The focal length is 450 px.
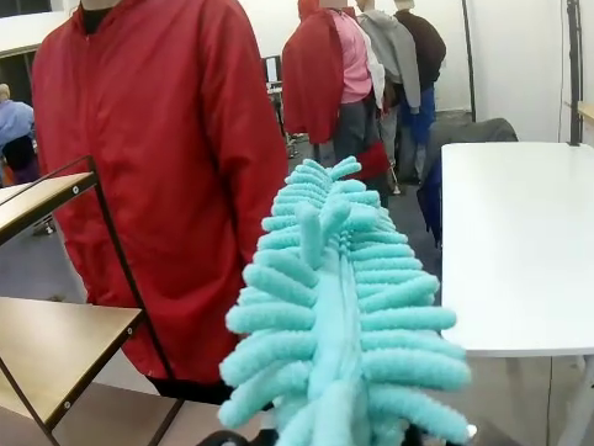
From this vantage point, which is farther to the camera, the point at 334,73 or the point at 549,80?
the point at 549,80

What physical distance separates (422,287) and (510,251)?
0.80 metres

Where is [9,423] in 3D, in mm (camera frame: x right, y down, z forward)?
(-484, 317, 570)

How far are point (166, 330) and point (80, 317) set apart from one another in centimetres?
23.6

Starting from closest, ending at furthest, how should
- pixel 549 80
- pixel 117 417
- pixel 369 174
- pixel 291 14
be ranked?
1. pixel 117 417
2. pixel 369 174
3. pixel 549 80
4. pixel 291 14

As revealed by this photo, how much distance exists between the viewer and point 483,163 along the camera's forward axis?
52.51 inches

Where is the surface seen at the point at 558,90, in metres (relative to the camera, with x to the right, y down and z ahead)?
(2.125, -1.132, 3.094)

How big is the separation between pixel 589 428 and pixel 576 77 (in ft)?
4.09

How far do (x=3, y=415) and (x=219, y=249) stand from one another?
1.602ft

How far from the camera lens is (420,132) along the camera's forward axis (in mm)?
3303

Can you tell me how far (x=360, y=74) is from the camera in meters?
2.24

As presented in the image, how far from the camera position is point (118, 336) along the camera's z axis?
47.3cm

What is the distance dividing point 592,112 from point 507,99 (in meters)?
1.38

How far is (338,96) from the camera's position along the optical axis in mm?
2276

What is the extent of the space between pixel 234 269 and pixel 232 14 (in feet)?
1.37

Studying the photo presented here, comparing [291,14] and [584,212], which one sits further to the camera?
[291,14]

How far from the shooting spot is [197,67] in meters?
0.62

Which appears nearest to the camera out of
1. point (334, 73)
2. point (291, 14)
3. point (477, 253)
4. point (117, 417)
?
point (117, 417)

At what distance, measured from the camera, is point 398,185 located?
135.29 inches

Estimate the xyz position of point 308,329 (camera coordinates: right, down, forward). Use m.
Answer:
(0.003, 0.025, 0.103)

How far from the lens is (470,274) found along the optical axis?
2.495ft

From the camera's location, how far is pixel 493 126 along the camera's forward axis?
7.211ft

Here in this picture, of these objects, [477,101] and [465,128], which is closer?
[465,128]
